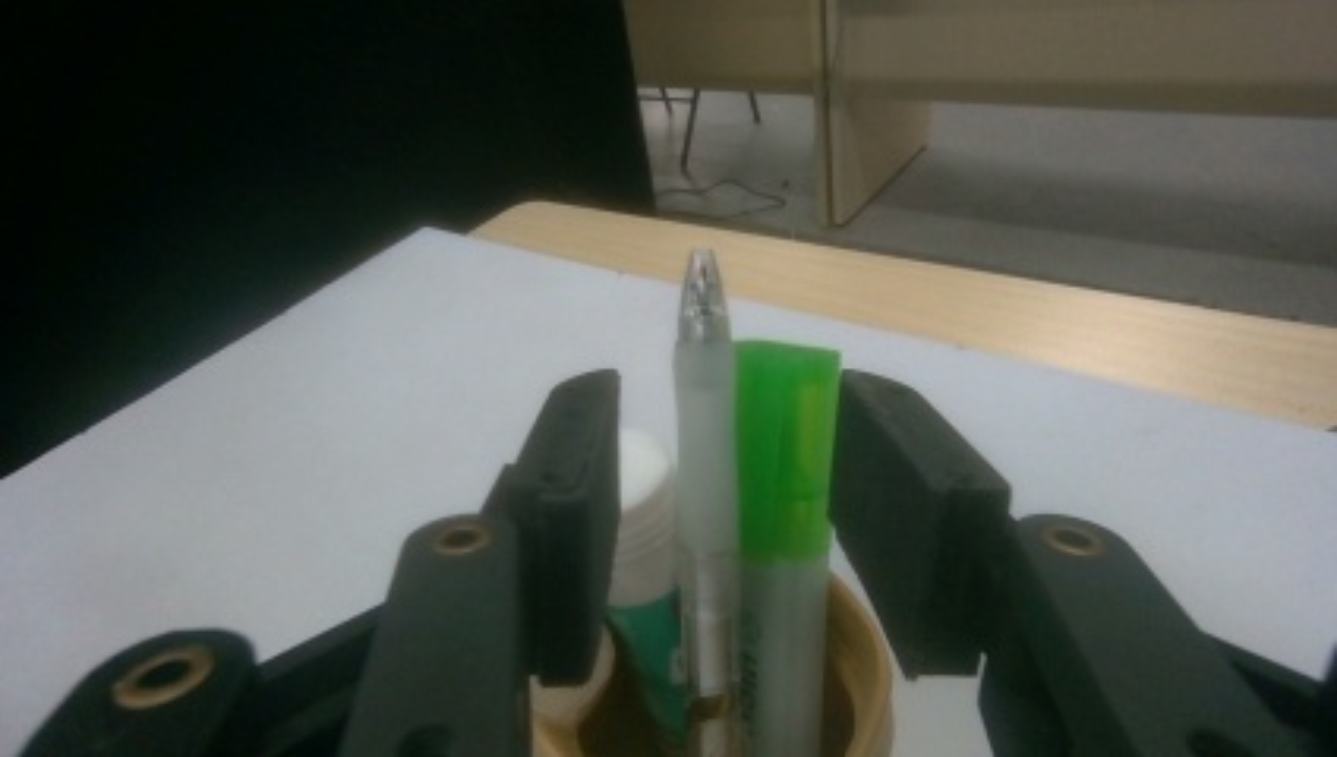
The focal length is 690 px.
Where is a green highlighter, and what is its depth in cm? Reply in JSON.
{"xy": [786, 402], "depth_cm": 10.7}
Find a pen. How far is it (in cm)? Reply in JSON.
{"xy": [704, 354], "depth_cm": 9.6}
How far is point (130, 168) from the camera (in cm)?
63.9
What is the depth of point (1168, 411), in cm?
26.1
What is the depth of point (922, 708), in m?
0.192
